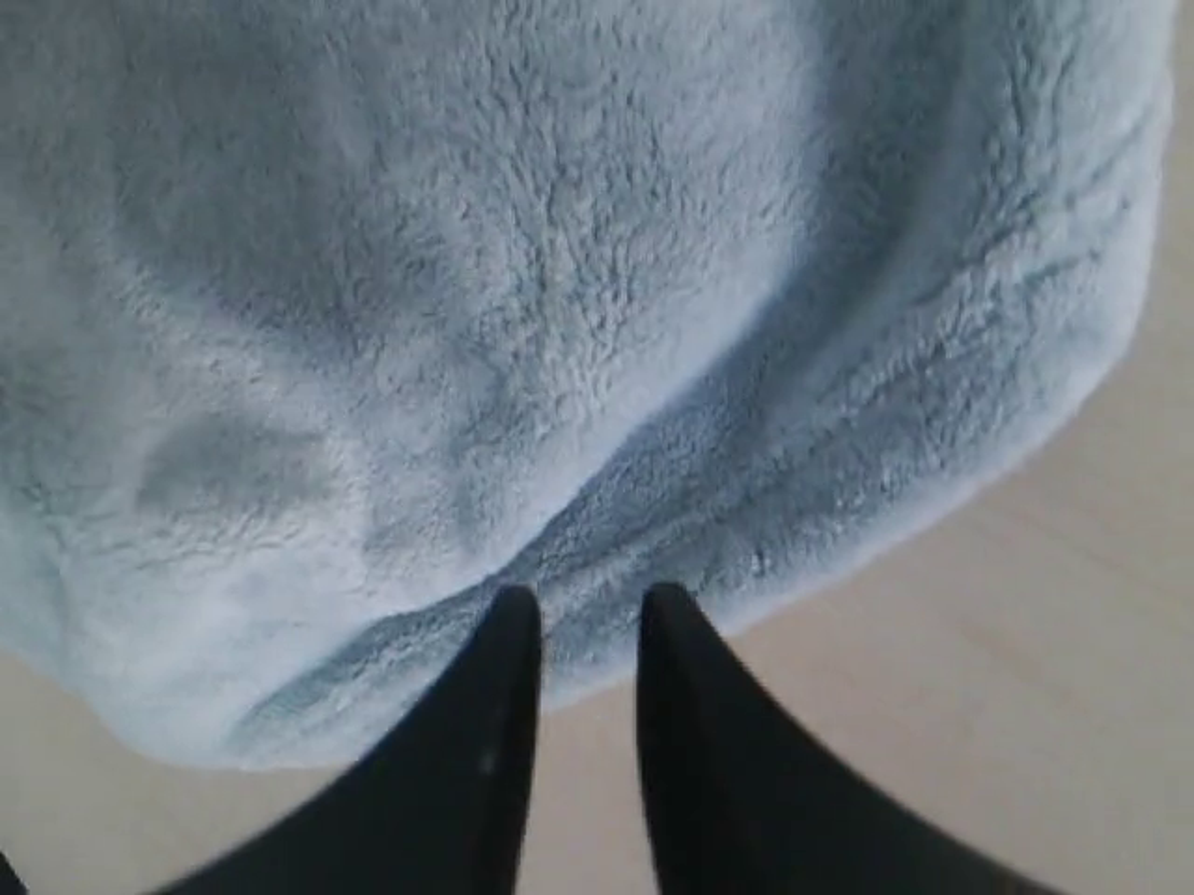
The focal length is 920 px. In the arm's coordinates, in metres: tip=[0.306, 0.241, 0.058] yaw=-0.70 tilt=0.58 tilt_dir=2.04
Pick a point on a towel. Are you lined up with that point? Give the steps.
Towel: at (624, 327)
Where the gripper would land: (733, 557)
Gap right in the image ~ -0.021 m
Gap up in the image ~ 0.041 m
Image right, in the arm's axes = (cos(yaw), sin(yaw)) = (cos(-0.70), sin(-0.70)) = (0.765, -0.644)
Image up, in the arm's axes = (-sin(yaw), cos(yaw)) = (0.644, 0.765)
Move = gap right * image right + gap up * image up = -0.021 * (0.765, -0.644) + 0.041 * (0.644, 0.765) = (0.010, 0.045) m
Target = tip + move = (0.306, 0.241) + (0.010, 0.045) = (0.316, 0.286) m
Length of the move = sqrt(0.010**2 + 0.045**2) = 0.046 m
Lined up (within 0.02 m)? 0.046 >= 0.02, so no
